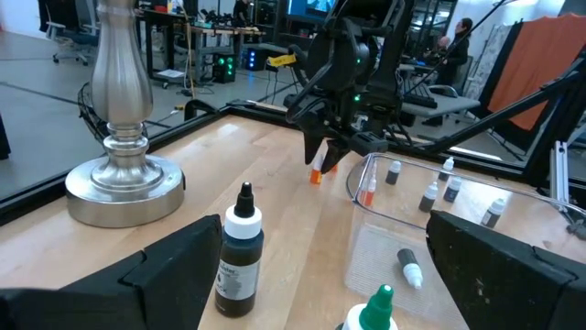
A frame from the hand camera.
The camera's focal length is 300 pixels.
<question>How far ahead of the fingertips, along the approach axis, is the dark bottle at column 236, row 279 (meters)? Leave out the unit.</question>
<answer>0.091</answer>
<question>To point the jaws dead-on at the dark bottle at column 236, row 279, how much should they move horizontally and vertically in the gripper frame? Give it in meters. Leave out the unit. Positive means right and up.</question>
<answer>-0.056, -0.105</answer>
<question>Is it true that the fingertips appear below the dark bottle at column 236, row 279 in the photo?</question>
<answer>no</answer>
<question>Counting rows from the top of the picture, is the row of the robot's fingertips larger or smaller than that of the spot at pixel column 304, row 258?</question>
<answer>smaller</answer>
